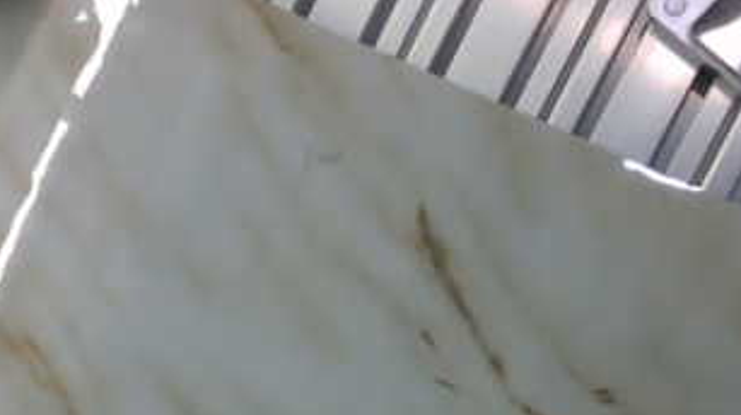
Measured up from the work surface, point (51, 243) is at 0.0 cm.
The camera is 53.9 cm above the work surface.
